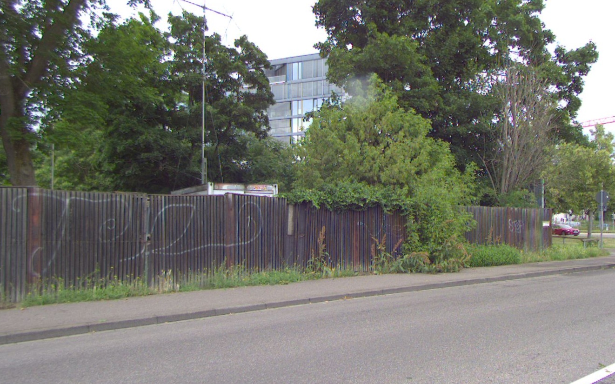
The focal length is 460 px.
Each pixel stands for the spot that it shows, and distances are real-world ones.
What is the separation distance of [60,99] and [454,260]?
13234 mm

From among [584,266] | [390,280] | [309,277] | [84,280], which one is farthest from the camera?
[584,266]

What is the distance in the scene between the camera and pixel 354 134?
1604 cm

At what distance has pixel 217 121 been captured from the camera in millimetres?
33989

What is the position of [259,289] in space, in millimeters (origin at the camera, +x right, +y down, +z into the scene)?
(-983, 1944, 9374)

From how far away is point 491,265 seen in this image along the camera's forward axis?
14.2 meters

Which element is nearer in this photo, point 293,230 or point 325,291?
point 325,291

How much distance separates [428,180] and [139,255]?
456 inches

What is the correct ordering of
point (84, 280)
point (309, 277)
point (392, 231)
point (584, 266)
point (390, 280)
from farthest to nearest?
point (584, 266) → point (392, 231) → point (309, 277) → point (390, 280) → point (84, 280)

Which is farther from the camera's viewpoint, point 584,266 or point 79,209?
point 584,266

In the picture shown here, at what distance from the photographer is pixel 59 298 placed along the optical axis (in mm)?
8288

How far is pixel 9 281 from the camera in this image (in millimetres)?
8120

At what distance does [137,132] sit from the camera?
26760 mm

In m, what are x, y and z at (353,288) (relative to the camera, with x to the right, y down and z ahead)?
(0.99, 2.01, 9.75)

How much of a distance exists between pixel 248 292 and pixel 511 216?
43.3 feet

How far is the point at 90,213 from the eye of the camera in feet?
29.3

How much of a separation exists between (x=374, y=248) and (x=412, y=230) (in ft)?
4.76

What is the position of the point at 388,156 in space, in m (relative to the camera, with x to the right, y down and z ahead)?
(2.87, -1.18, 16.31)

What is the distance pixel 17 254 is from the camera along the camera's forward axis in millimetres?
8258

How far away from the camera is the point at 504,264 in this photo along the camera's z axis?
48.5ft

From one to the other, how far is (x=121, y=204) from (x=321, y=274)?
507 centimetres

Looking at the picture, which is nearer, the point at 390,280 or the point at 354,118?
the point at 390,280

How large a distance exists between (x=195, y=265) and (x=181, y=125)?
19.1m
